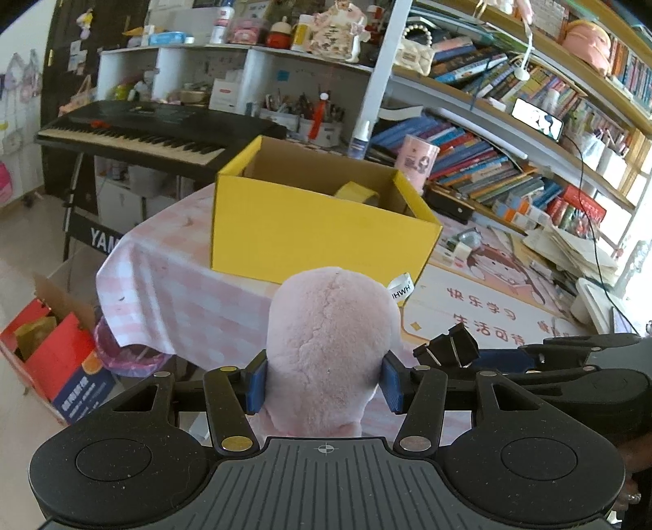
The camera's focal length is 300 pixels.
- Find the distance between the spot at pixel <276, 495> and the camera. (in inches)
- It's roughly 2 inches from the lens.
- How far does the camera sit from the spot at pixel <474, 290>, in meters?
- Somewhere near 0.47 meters.
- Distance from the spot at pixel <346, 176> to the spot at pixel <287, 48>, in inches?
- They're about 24 inches apart.
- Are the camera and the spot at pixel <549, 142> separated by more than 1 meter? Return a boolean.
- False
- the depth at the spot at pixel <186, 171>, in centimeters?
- Somewhere near 60 centimeters.
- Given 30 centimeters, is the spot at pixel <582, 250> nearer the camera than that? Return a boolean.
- False
